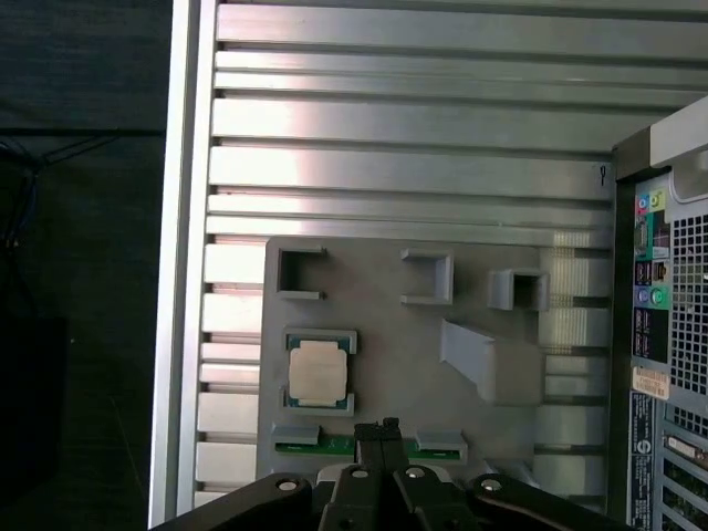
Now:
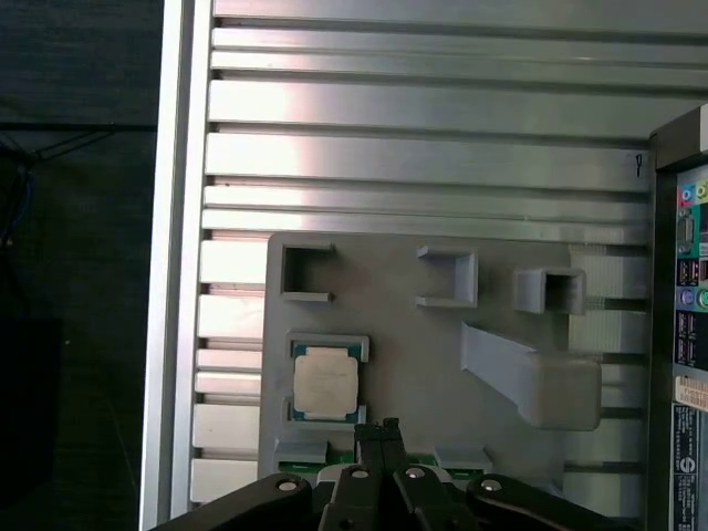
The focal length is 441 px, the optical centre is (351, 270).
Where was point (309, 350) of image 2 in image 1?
[302, 343]
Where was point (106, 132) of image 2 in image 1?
[110, 136]
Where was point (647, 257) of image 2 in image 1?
[609, 259]
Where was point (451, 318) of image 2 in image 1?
[432, 314]
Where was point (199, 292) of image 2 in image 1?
[203, 291]
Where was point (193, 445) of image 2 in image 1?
[197, 430]
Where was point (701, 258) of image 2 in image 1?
[654, 260]
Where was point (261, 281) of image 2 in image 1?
[260, 281]
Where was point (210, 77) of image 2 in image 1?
[214, 96]
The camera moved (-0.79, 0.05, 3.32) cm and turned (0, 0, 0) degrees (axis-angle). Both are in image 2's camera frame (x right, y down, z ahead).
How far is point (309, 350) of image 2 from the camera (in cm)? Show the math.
Match in image 1: (302, 343)
Lens distortion: small
Corrected for the turn = (302, 343) rotated by (0, 0, 0) degrees = (302, 343)
Shift in x = 302 - 309 = -7 px, too small to triangulate
Depth by eye ≈ 29.9 cm
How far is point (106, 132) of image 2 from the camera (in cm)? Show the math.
Match in image 1: (110, 136)
Lens distortion: small
Corrected for the turn = (110, 136) rotated by (0, 0, 0) degrees = (110, 136)
Shift in x = 110 - 106 = 4 px, too small to triangulate
Depth by eye ≈ 112.6 cm
